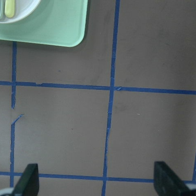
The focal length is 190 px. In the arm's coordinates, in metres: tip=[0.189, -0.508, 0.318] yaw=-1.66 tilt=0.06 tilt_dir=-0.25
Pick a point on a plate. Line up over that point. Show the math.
Plate: pixel (27, 8)
Where the gripper would land: (85, 116)
Gap right in the image ≈ -0.131 m
Gap up in the image ≈ 0.261 m
Image right, in the arm's axes = (cos(yaw), sin(yaw)) = (cos(-1.66), sin(-1.66)) = (-0.089, -0.996)
Image up, in the arm's axes = (-sin(yaw), cos(yaw)) = (0.996, -0.089)
Move = gap right × image right + gap up × image up = -0.131 × (-0.089, -0.996) + 0.261 × (0.996, -0.089) = (0.272, 0.107) m
Target = tip + move = (0.189, -0.508) + (0.272, 0.107) = (0.461, -0.401) m
Length of the move = √(0.272² + 0.107²) = 0.292 m
Lined up before the move (within 0.02 m)? 0.292 ≥ 0.02, so no
